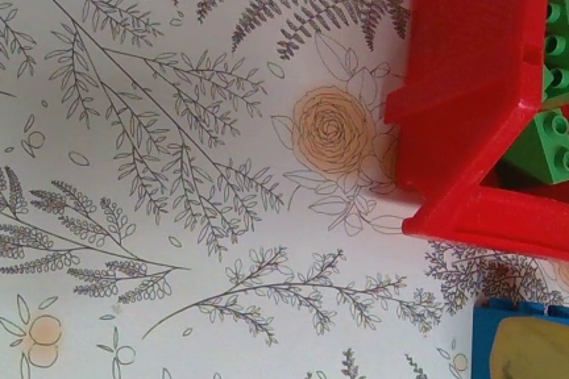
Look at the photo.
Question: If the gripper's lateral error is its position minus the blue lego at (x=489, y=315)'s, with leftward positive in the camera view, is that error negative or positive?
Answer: Positive.

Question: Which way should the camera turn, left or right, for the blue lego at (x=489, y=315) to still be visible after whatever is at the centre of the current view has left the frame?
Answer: Right.

